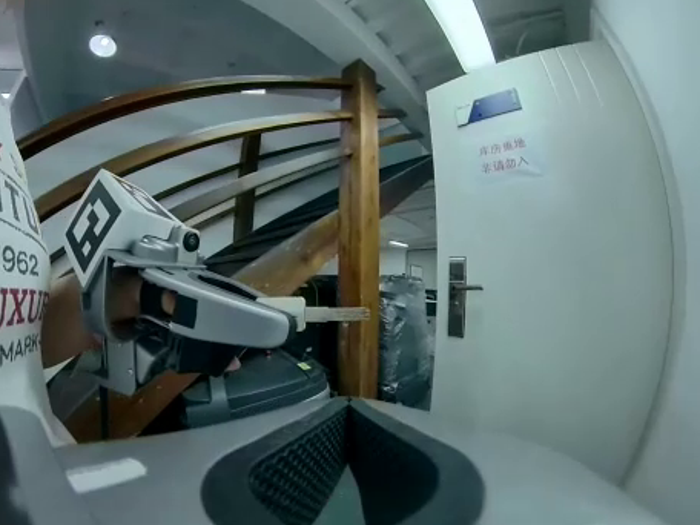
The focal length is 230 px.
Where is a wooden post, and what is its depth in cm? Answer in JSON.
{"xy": [361, 141], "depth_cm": 111.1}
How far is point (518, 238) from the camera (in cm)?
79.8
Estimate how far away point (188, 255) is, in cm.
15.7
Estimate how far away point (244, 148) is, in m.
2.06
